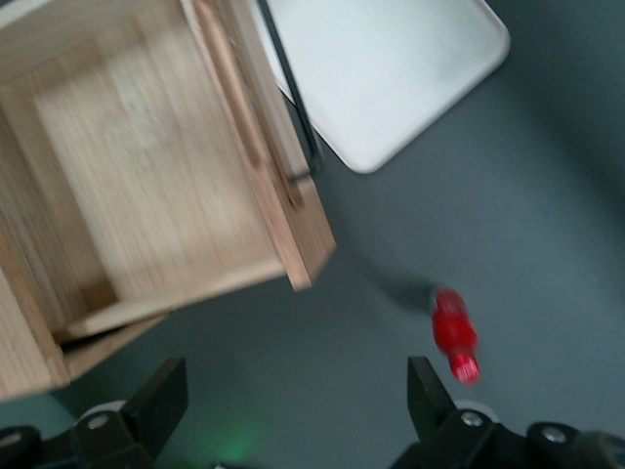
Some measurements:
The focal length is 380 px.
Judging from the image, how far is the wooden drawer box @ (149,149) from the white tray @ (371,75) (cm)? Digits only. 32.6
